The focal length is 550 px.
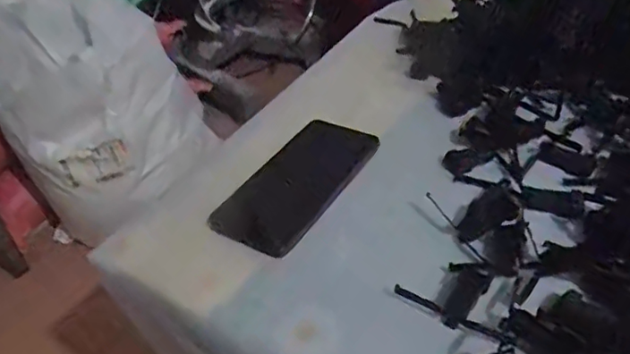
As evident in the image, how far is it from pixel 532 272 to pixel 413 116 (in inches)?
8.17

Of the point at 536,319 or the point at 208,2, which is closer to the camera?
the point at 536,319

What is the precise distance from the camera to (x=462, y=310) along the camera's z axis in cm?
38.1

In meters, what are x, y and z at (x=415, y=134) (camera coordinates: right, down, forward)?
(0.096, -0.040, 0.526)

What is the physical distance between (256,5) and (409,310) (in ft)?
4.39

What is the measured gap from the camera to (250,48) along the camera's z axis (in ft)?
5.39

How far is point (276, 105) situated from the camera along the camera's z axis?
0.57 meters

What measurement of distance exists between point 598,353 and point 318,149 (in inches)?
11.17

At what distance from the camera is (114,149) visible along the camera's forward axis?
0.97 metres

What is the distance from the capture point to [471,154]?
49.8 cm

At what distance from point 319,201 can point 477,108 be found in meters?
0.20

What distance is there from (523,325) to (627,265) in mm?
100

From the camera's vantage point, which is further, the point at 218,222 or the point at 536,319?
the point at 218,222

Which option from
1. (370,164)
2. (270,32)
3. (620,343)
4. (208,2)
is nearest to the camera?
(620,343)

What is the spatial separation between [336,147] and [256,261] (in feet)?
0.51

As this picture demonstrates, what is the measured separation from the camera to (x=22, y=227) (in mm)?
1193

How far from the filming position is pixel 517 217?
1.417 ft

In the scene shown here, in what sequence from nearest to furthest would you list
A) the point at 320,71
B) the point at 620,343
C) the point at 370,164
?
the point at 620,343, the point at 370,164, the point at 320,71

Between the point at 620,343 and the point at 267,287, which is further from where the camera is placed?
the point at 267,287

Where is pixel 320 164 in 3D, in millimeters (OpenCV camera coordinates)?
(5, -12, 507)

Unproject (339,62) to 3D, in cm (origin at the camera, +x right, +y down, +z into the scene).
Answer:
(2.7, -12.8, 61.7)

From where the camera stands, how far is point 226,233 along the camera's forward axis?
0.44 metres

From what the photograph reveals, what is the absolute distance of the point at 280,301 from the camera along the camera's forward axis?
38.9cm
